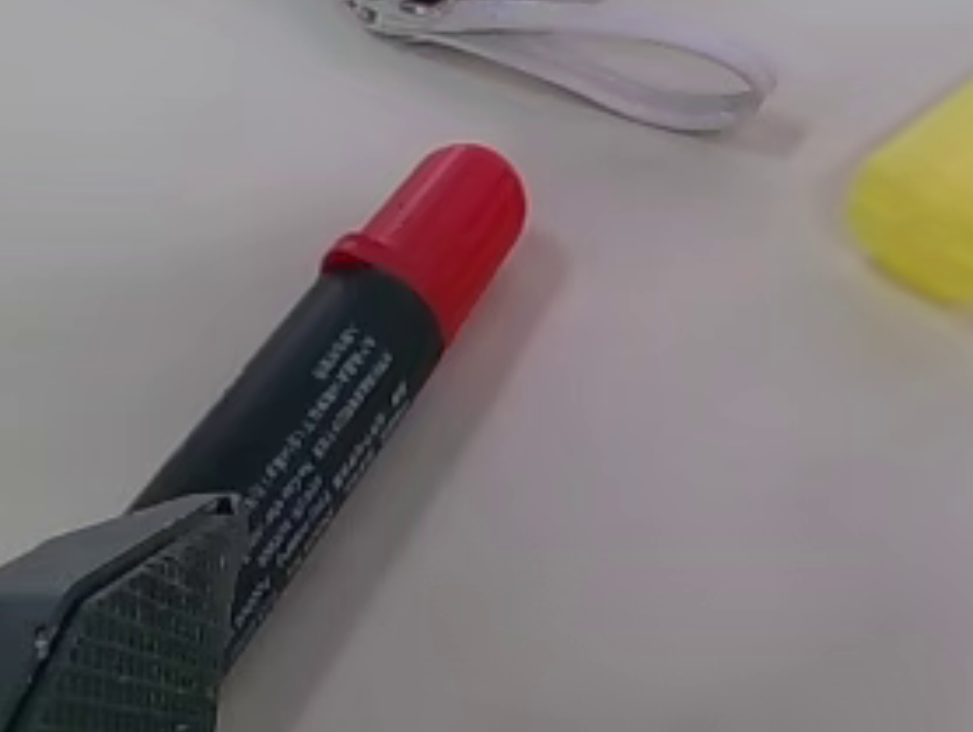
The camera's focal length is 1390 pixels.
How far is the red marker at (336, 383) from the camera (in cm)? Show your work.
Real size ≈ 1.6 cm
Edge pixels: (275, 338), (393, 426)
Size in the image = √((393 − 275)² + (426 − 338)²) = 147 px
Distance from the camera = focal length × real size ÷ size in the image = 1390 × 1.6 ÷ 147 = 15.1 cm
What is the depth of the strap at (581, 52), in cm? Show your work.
Real size ≈ 6.3 cm
Edge pixels: (370, 0), (763, 98)
Size in the image = √((763 − 370)² + (98 − 0)²) = 405 px
Distance from the camera = focal length × real size ÷ size in the image = 1390 × 6.3 ÷ 405 = 21.6 cm
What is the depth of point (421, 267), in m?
0.163
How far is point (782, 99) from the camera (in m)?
0.223
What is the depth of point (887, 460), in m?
0.175
